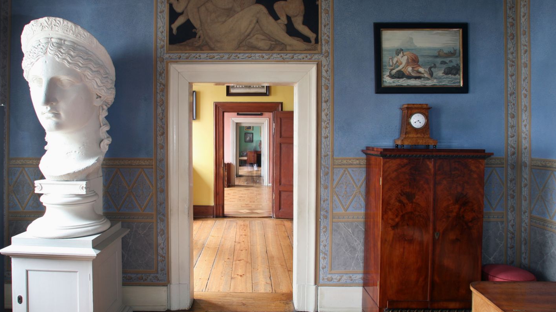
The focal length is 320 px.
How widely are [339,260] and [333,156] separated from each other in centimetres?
96

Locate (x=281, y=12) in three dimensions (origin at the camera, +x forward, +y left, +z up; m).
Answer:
(2.95, -0.03, 1.34)

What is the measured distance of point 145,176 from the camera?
9.52ft

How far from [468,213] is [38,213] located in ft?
12.2

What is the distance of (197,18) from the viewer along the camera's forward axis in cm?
288

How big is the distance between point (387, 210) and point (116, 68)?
265 centimetres

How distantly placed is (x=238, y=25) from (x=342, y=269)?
2459 mm

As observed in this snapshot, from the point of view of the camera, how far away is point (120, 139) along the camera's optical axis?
2860 millimetres

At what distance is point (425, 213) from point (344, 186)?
683 millimetres

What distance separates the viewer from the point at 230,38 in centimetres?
292

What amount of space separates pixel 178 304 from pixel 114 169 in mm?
1394

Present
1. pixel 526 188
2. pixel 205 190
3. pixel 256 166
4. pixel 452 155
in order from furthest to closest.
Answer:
pixel 256 166 > pixel 205 190 > pixel 526 188 > pixel 452 155

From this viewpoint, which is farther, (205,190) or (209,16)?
(205,190)

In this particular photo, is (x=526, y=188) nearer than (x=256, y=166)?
Yes

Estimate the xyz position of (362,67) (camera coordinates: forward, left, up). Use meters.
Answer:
(3.04, -0.77, 0.82)

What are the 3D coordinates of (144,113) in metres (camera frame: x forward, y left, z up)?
(2.87, 1.24, 0.40)

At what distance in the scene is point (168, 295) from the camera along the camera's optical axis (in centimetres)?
297

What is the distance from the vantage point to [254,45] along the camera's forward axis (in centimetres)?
295

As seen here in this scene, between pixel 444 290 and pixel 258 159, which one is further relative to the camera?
pixel 258 159

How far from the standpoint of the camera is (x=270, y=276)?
3774mm

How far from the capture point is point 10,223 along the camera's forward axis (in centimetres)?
283

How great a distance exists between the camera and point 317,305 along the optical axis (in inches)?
122

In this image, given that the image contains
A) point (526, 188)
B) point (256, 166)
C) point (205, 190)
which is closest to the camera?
point (526, 188)
